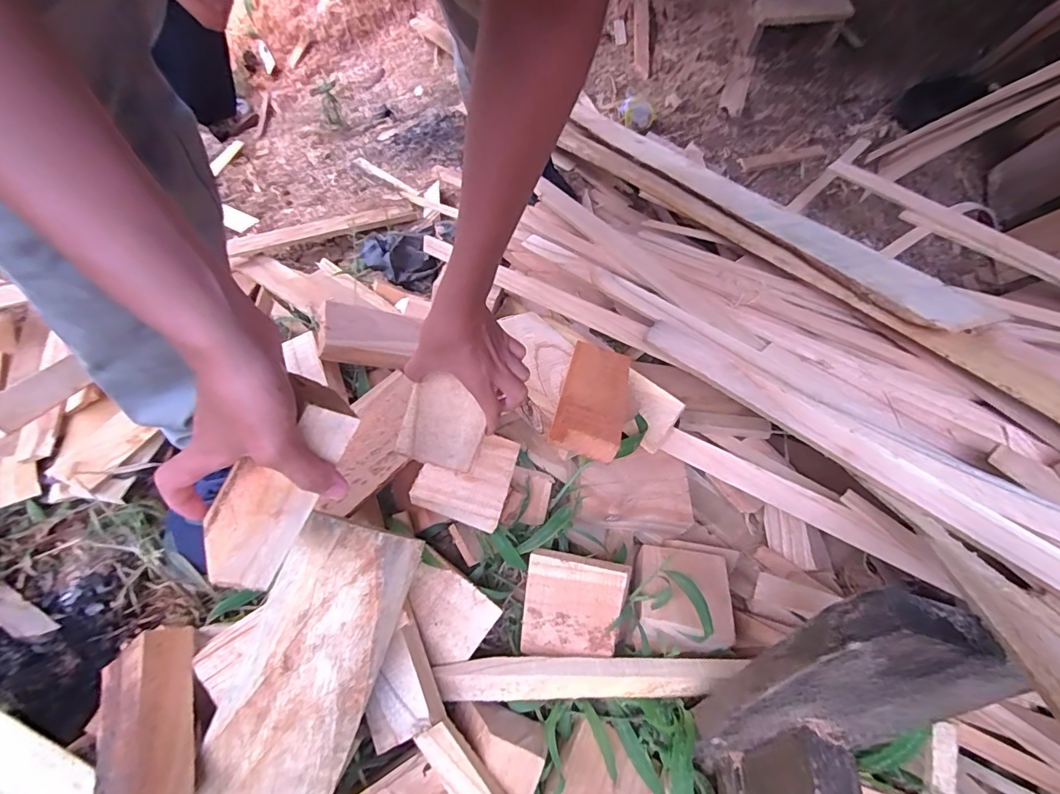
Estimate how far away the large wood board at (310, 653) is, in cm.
42.3
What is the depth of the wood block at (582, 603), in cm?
57.1
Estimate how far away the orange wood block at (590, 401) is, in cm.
62.6
